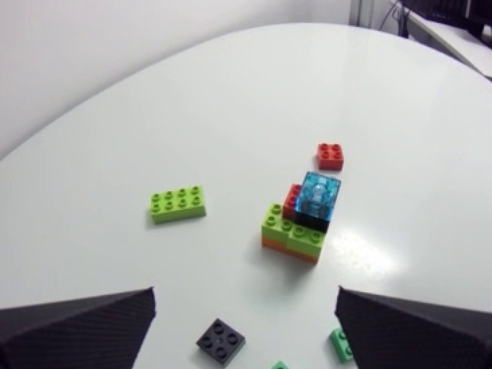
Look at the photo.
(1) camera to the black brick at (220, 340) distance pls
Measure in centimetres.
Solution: Around 25.2 cm.
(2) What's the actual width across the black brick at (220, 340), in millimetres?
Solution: I'd estimate 32 mm.
